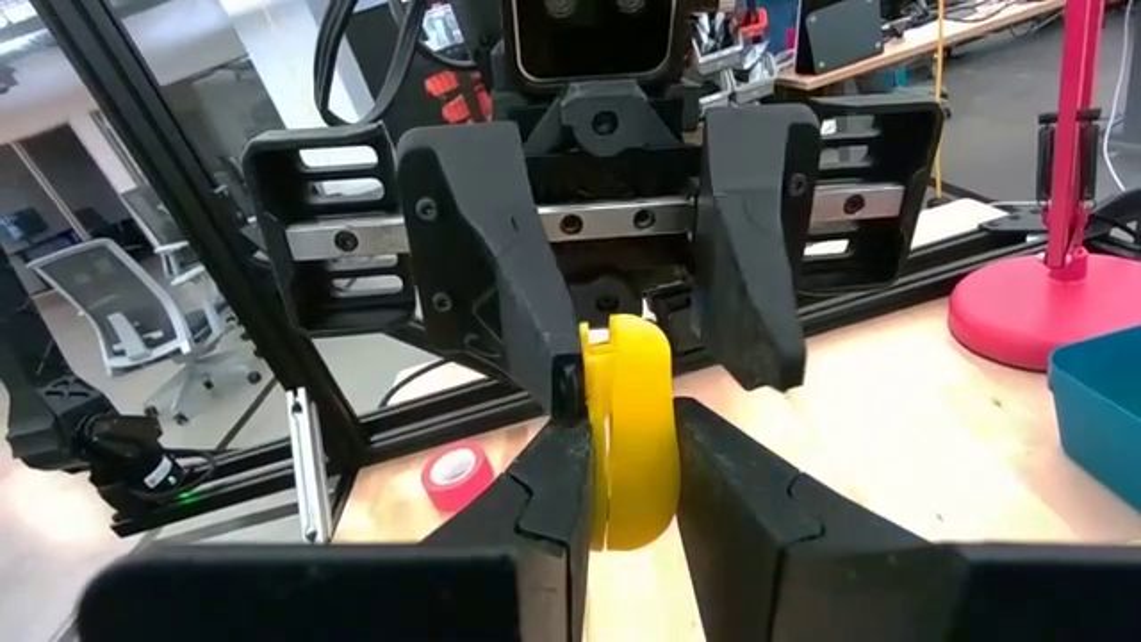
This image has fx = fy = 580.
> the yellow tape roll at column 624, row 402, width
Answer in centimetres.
approximately 1.3 cm
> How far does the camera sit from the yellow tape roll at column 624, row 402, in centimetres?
approximately 8.9 cm
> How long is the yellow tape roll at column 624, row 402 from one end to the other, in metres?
approximately 0.038 m
